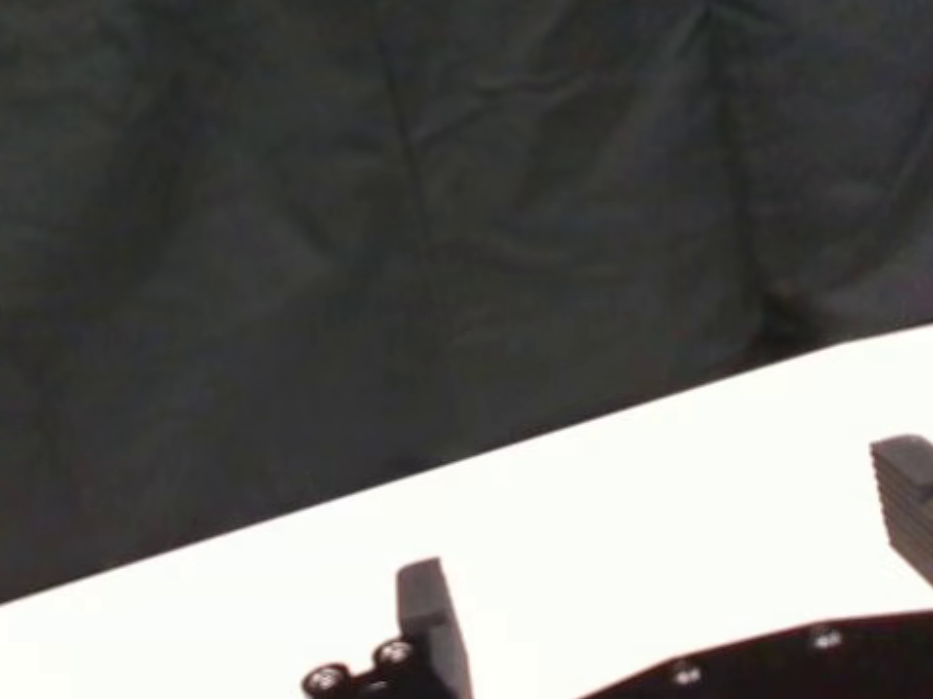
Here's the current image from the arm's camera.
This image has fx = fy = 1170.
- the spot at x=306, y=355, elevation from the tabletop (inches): 3.2
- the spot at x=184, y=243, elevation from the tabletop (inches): 6.0
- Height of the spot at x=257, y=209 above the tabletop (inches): 6.2
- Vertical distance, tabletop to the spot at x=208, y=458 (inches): 1.8
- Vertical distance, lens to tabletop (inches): 8.6
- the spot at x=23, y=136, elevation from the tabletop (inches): 8.6
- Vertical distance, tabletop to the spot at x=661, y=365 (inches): 0.6
